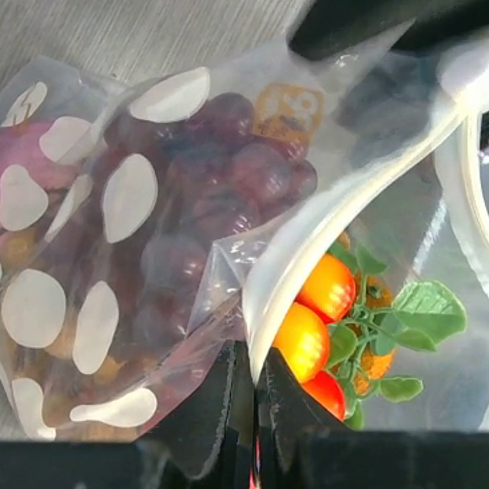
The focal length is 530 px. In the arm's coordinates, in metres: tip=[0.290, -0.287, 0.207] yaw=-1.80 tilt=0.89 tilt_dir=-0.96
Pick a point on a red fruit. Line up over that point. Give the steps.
Red fruit: at (258, 171)
Going straight down, the gripper lands at: (35, 253)
Offset right in the image ~ 0.024 m
Offset up in the image ~ 0.049 m
Image right, in the arm's axes = (cos(yaw), sin(yaw)) = (cos(-1.80), sin(-1.80)) = (-0.227, -0.974)
Image up, in the arm's axes = (-sin(yaw), cos(yaw)) = (0.974, -0.227)
Move = offset right * image right + offset up * image up = 0.024 * (-0.227, -0.974) + 0.049 * (0.974, -0.227) = (0.042, -0.034) m
New position = tip + move = (0.290, -0.287) + (0.042, -0.034) = (0.332, -0.321) m
Length of the move = sqrt(0.042**2 + (-0.034)**2) = 0.054 m
Lined up before moving (within 0.02 m)? 0.054 >= 0.02, so no
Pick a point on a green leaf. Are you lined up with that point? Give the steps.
Green leaf: at (428, 309)
Going straight down, the gripper lands at: (35, 253)
Offset right in the image ~ 0.095 m
Offset up in the image ~ -0.007 m
Image right, in the arm's axes = (cos(yaw), sin(yaw)) = (cos(-1.80), sin(-1.80)) = (-0.227, -0.974)
Image up, in the arm's axes = (-sin(yaw), cos(yaw)) = (0.974, -0.227)
Move = offset right * image right + offset up * image up = 0.095 * (-0.227, -0.974) + (-0.007) * (0.974, -0.227) = (-0.028, -0.091) m
New position = tip + move = (0.290, -0.287) + (-0.028, -0.091) = (0.262, -0.378) m
Length of the move = sqrt((-0.028)**2 + (-0.091)**2) = 0.095 m
Lined up (within 0.02 m)? 0.095 >= 0.02, so no
